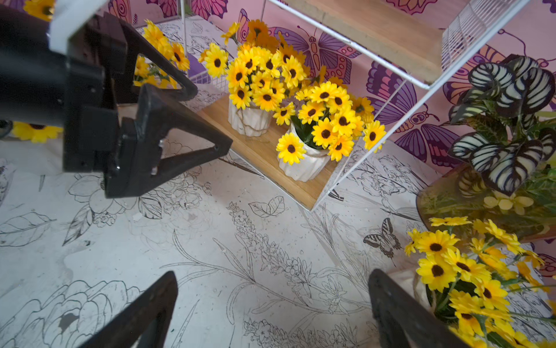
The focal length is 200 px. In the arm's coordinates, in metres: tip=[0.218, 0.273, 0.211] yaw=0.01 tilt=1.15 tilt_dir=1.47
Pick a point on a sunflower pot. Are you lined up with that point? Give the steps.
Sunflower pot: pixel (250, 121)
Where the gripper would land, going straight down: (237, 316)
Offset right in the picture ≈ -0.016 m (as if seen from straight overhead; perspective puts the point's pixel right of the landing spot)
Offset up in the picture ≈ 0.275 m
Picture right, in the arm's axes = (cos(yaw), sin(yaw)) = (cos(0.01), sin(0.01)) = (1.000, 0.010)
Picture up, in the arm's axes = (-sin(yaw), cos(yaw)) = (-0.010, 1.000)
Move = offset right · picture right + offset up · picture up = -0.016 · (1.000, 0.010) + 0.275 · (-0.010, 1.000) = (-0.019, 0.275) m
Target = tip + move = (0.218, 0.273) + (-0.019, 0.275) = (0.199, 0.548) m
Distance to move = √((-0.019)² + 0.275²) = 0.276 m
Lined up (within 0.02 m)? 0.276 ≥ 0.02, so no
